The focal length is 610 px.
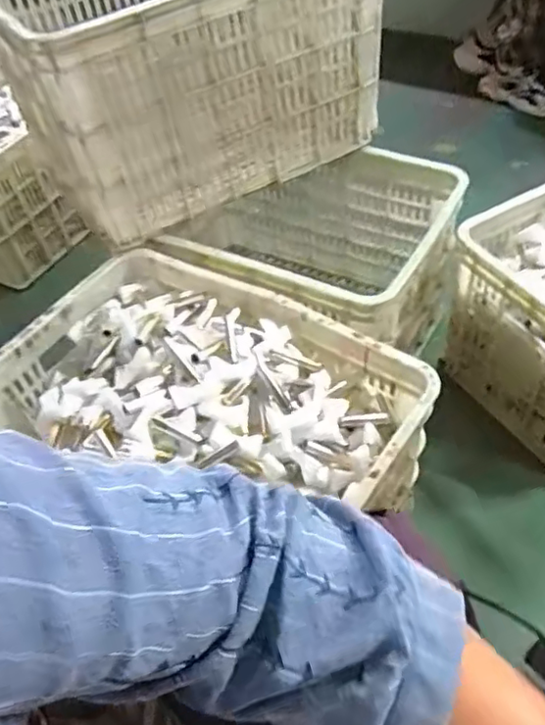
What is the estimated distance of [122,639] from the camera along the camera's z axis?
0.225 m

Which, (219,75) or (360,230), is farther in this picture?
(360,230)

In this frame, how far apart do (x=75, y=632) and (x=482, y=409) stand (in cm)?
93.5

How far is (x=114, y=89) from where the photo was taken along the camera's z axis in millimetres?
796

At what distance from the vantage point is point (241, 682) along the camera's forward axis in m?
0.279

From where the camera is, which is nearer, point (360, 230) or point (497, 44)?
point (360, 230)

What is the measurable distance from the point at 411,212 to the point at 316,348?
406 mm

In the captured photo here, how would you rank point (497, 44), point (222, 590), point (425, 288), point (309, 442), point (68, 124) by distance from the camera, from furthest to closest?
1. point (497, 44)
2. point (425, 288)
3. point (68, 124)
4. point (309, 442)
5. point (222, 590)

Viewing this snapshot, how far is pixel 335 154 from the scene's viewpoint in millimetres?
1035

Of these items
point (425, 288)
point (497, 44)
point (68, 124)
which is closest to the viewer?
point (68, 124)

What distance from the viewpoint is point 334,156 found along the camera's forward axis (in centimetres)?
104.2

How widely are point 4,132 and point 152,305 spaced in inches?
25.14

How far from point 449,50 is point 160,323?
1312 mm

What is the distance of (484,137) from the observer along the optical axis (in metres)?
1.620

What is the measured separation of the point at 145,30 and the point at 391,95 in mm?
1074

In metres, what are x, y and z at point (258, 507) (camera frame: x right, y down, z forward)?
(-0.006, 0.072, 0.289)

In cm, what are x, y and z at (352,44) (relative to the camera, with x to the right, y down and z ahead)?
(12.2, -46.1, 96.0)

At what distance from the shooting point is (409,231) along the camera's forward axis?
114.0cm

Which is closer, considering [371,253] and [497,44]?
[371,253]

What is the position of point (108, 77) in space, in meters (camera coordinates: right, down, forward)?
(-0.197, -0.339, 0.802)

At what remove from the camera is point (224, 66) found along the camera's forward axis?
90.3 cm

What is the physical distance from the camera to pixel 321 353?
830 mm

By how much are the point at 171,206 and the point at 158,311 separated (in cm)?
17.9
